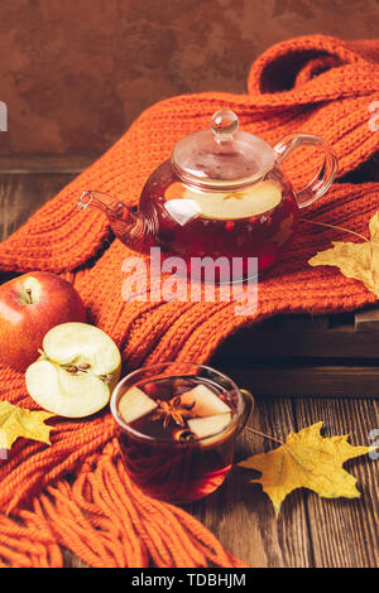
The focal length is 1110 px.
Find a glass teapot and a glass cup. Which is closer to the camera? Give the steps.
Glass teapot: at (217, 196), depth ≈ 80.5 cm
Glass cup: at (174, 448), depth ≈ 71.3 cm
Compare the depths: 71.3 < 80.5
Closer to the camera: glass cup
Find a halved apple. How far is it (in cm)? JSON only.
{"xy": [75, 370], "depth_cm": 79.6}
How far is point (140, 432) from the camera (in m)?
0.736
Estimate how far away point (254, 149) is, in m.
0.822
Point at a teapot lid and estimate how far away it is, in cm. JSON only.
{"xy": [222, 155], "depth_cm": 81.2}
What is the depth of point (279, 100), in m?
0.980
